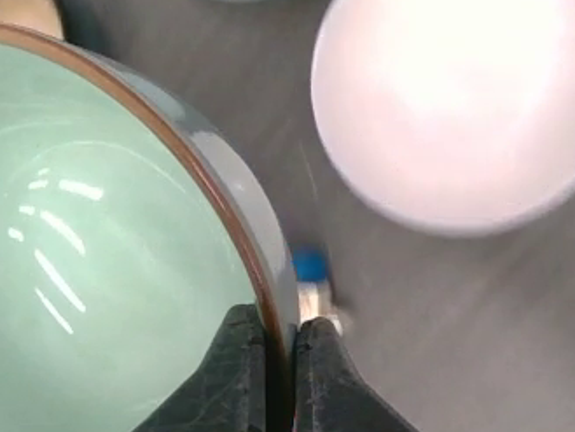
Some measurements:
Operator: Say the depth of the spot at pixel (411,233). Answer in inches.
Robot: 14.1 in
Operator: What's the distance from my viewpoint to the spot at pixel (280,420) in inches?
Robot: 3.6 in
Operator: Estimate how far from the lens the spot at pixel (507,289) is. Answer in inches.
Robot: 13.5 in
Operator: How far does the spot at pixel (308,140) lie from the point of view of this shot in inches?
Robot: 14.8 in
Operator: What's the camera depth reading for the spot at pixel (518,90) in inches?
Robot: 10.9 in
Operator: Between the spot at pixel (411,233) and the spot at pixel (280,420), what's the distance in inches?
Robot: 10.8 in
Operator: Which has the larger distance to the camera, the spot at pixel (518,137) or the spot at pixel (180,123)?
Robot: the spot at pixel (518,137)
